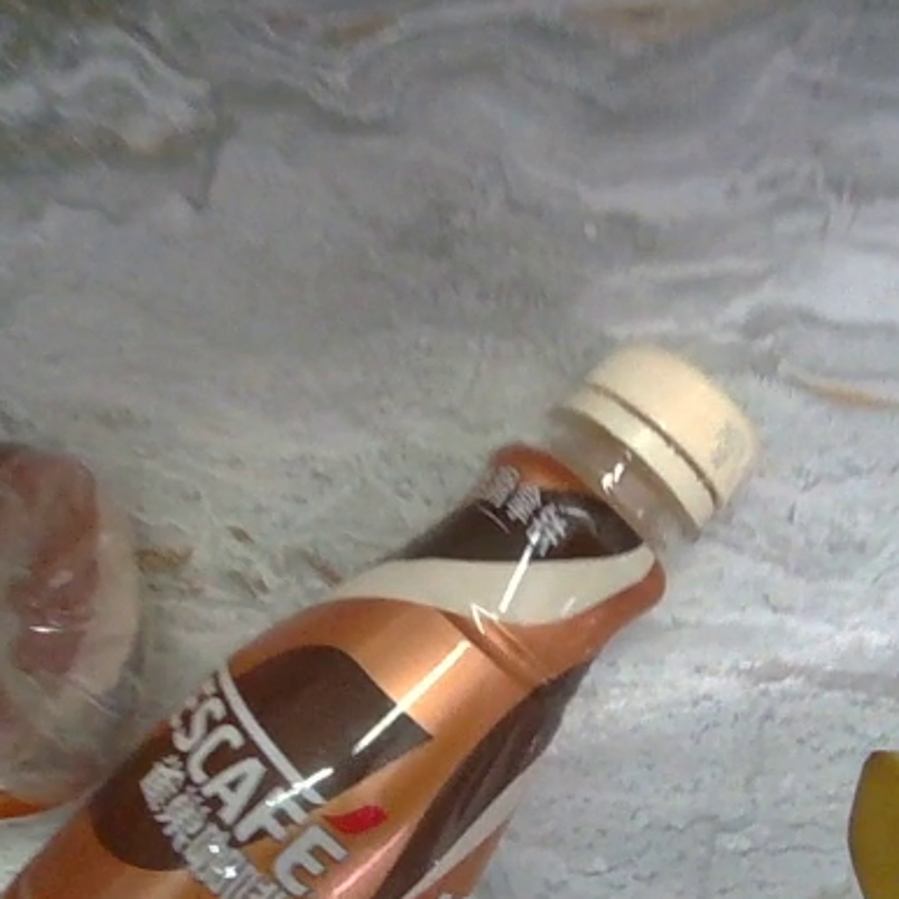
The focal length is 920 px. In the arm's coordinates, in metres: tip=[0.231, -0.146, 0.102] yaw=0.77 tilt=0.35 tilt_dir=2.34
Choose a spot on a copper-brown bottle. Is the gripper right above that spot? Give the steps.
Copper-brown bottle: pixel (343, 769)
Spot straight below the gripper: (410, 673)
Gap right in the picture ≈ -0.010 m
Gap up in the picture ≈ -0.011 m
Picture right, in the arm's axes = (cos(yaw), sin(yaw)) = (cos(0.77), sin(0.77)) = (0.718, 0.696)
Picture up, in the arm's axes = (-sin(yaw), cos(yaw)) = (-0.696, 0.718)
Move = gap right × picture right + gap up × picture up = -0.010 × (0.718, 0.696) + (-0.011) × (-0.696, 0.718) = (0.000, -0.015) m
Goal = tip + move = (0.231, -0.146) + (0.000, -0.015) = (0.231, -0.161) m
Distance to move = √(0.000² + (-0.015)²) = 0.015 m
Lined up (within 0.02 m)? 0.015 < 0.02, so yes
